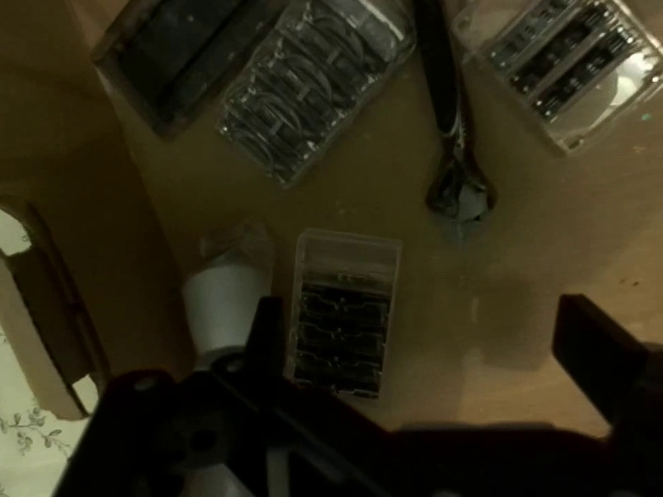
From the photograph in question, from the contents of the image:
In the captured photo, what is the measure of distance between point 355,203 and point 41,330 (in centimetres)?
12.8

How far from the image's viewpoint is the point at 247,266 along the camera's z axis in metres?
0.215

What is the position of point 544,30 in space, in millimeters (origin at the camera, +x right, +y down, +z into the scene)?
(78, -80, 188)

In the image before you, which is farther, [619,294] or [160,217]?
[160,217]

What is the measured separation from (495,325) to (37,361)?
175 mm

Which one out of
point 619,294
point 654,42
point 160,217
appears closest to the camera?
point 654,42

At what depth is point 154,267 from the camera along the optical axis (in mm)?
229

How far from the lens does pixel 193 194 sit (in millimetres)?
235

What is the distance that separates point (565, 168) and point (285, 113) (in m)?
0.114

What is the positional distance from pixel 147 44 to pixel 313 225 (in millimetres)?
100

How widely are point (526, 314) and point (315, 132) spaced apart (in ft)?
0.389

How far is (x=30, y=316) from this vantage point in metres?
0.150

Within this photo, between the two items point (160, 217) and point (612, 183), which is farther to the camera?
point (160, 217)

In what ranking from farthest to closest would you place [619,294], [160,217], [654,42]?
[160,217]
[619,294]
[654,42]

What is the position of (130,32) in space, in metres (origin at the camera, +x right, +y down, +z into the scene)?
(-0.081, -0.087, 0.205)

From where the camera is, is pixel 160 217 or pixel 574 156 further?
pixel 160 217

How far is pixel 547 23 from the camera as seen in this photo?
0.616 ft

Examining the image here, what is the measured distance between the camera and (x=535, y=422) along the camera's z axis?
22.9cm

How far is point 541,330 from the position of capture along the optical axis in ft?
0.718

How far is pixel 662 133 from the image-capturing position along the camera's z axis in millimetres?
193

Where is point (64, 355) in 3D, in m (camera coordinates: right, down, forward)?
(-0.084, 0.034, 0.160)

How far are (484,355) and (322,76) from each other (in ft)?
0.454

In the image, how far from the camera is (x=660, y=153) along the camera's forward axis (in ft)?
0.639
